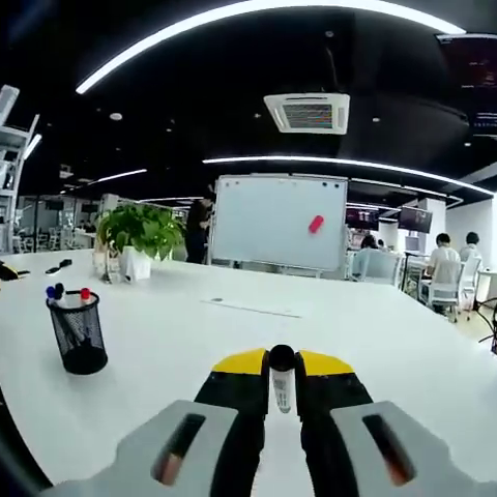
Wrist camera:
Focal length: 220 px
Query: Which of the whiteboard at <265, 212> and the plant at <148, 228> is at the greater distance from the camera?
Result: whiteboard
Query: How much length does the whiteboard at <265, 212> have, in centimetres? A rough figure will do. Just the number.
Result: 90
Query: Let's figure out how wide the whiteboard at <265, 212> is. (Unit: centimetres) A rough figure will do. Just the number.
Result: 60
